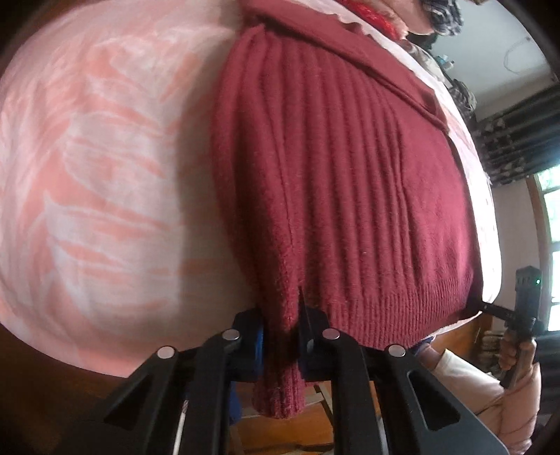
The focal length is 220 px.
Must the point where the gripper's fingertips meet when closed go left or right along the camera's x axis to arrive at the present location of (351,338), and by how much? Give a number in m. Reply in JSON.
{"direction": "right", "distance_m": 0.028}

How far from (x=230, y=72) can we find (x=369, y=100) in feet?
0.588

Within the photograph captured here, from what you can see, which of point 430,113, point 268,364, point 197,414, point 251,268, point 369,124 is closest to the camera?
point 197,414

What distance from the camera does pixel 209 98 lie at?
142 millimetres

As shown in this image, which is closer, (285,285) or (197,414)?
(197,414)

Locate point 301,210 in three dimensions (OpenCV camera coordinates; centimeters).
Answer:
(1.5, -1.9, 14.7)

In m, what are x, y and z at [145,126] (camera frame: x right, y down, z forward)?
(-0.097, -0.081, 0.119)

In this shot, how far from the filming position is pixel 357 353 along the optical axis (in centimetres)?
6.6

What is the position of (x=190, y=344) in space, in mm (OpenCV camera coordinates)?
(-55, 65, 112)

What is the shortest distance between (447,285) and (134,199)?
337 millimetres

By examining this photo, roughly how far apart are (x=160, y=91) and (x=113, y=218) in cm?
11.1

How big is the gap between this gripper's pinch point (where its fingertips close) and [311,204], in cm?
6.6

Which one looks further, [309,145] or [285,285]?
[309,145]

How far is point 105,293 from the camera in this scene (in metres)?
0.095

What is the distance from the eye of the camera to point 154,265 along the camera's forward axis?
0.111m

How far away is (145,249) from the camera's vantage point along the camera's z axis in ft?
0.360

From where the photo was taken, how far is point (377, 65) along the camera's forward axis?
23.4 cm

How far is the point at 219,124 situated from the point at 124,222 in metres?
0.085

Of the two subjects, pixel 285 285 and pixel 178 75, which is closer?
pixel 285 285

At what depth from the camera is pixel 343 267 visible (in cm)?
15.0

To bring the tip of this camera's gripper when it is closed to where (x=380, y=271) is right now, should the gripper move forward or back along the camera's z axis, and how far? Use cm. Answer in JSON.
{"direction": "forward", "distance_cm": 3.4}

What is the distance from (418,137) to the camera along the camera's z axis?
256mm

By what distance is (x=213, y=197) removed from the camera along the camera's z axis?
132 mm

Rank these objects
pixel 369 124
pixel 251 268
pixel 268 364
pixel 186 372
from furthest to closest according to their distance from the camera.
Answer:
pixel 369 124 > pixel 251 268 > pixel 268 364 > pixel 186 372

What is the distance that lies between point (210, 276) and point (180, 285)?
0.019 metres

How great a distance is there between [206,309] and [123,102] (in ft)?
0.566

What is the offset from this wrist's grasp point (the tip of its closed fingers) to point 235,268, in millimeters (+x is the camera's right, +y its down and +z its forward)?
(-27, -16, 0)
